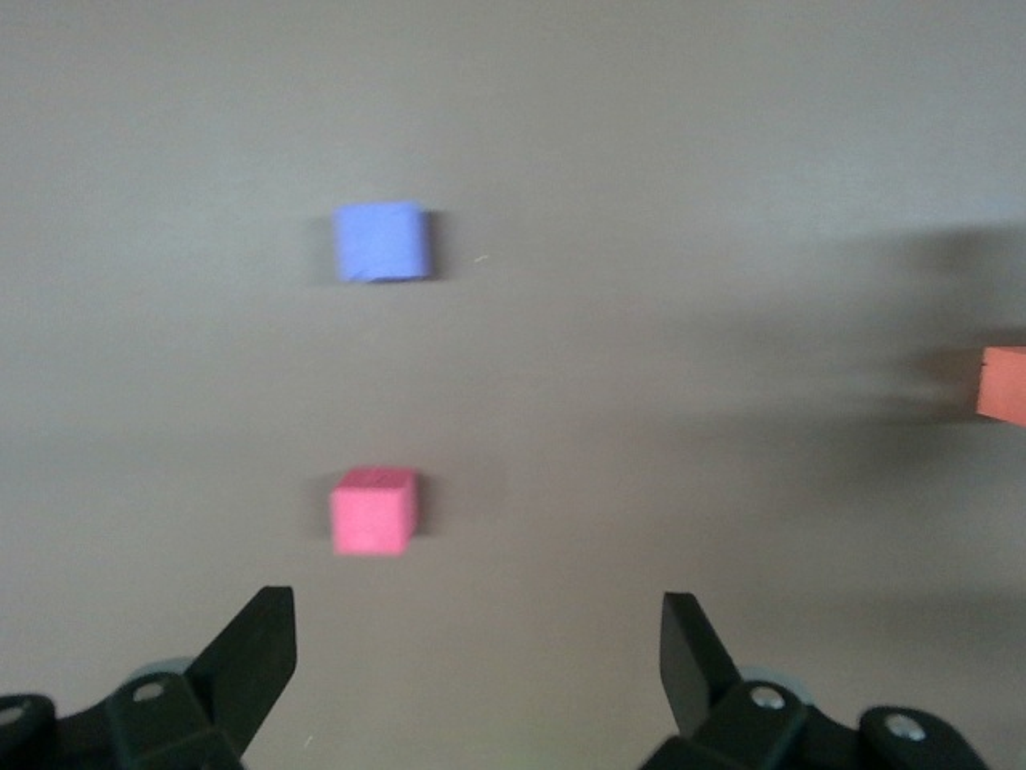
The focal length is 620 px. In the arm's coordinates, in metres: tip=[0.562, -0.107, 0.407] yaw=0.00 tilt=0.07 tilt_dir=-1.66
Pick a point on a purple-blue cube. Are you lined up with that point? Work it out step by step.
Purple-blue cube: pixel (379, 236)
Spot straight below the gripper: (509, 390)
Gap right in the image ≈ -0.101 m
Gap up in the image ≈ 0.135 m
Image right, in the arm's axes = (cos(yaw), sin(yaw)) = (cos(0.00), sin(0.00)) = (1.000, 0.000)
Image up, in the arm's axes = (-sin(yaw), cos(yaw)) = (0.000, 1.000)
Move = gap right × image right + gap up × image up = -0.101 × (1.000, 0.000) + 0.135 × (0.000, 1.000) = (-0.101, 0.135) m
New position = tip + move = (0.562, -0.107) + (-0.101, 0.135) = (0.461, 0.028) m
Distance to move = √((-0.101)² + 0.135²) = 0.169 m
Lined up (within 0.02 m)? 0.169 ≥ 0.02, so no
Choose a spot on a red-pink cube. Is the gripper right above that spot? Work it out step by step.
Red-pink cube: pixel (372, 498)
Spot straight below the gripper: (509, 390)
Gap right in the image ≈ -0.119 m
Gap up in the image ≈ -0.085 m
Image right, in the arm's axes = (cos(yaw), sin(yaw)) = (cos(0.00), sin(0.00)) = (1.000, 0.000)
Image up, in the arm's axes = (-sin(yaw), cos(yaw)) = (0.000, 1.000)
Move = gap right × image right + gap up × image up = -0.119 × (1.000, 0.000) + (-0.085) × (0.000, 1.000) = (-0.119, -0.085) m
New position = tip + move = (0.562, -0.107) + (-0.119, -0.085) = (0.443, -0.192) m
Distance to move = √((-0.119)² + (-0.085)²) = 0.146 m
Lined up (within 0.02 m)? 0.146 ≥ 0.02, so no
